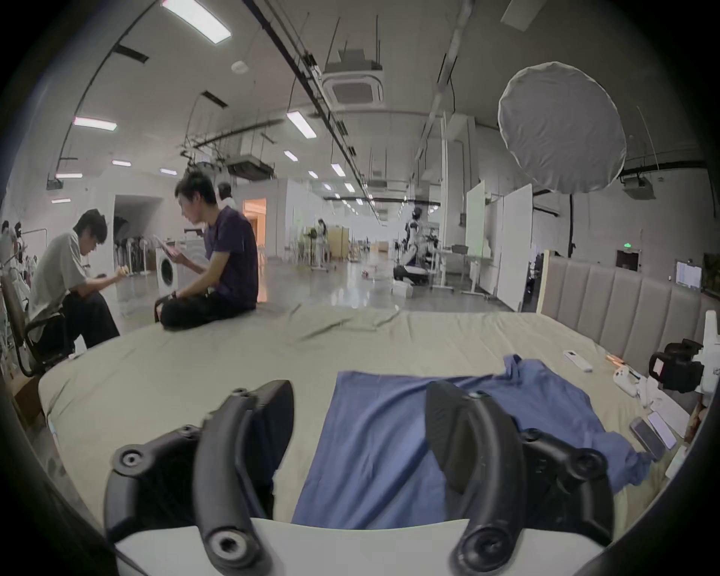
I'm wondering how far the point at x=527, y=252 is from the point at x=270, y=167. Give it in centimetres. Don't use digits.
Answer: seven hundred sixty centimetres
Give me the range from the camera to the point at x=527, y=252. Give it in centimetres. Don't use digits.
Answer: two hundred twenty centimetres
Work out how far the point at x=270, y=167 is from the camera's viewpoint. Give it in centimetres. Don't use digits.
Answer: six hundred twenty-one centimetres
Which object, the point at x=341, y=472 or the point at x=188, y=300, has more distance to the camera?
Answer: the point at x=188, y=300
Estimate the real-world distance between the point at x=188, y=300 and the point at x=422, y=447. Give it in centimetres. Don't use digits.
Answer: ninety-five centimetres
the camera and the point at x=422, y=447 less than 50 centimetres apart? (yes/no)
Answer: yes
